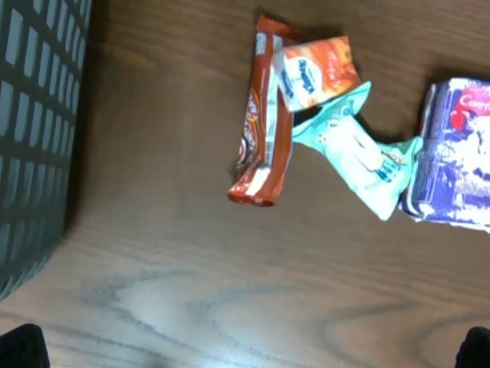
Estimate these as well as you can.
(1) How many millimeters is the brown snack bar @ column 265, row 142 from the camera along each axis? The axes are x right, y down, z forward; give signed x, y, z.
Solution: [14, -49, 380]
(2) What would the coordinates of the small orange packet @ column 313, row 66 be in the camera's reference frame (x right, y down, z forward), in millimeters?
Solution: [54, -111, 365]
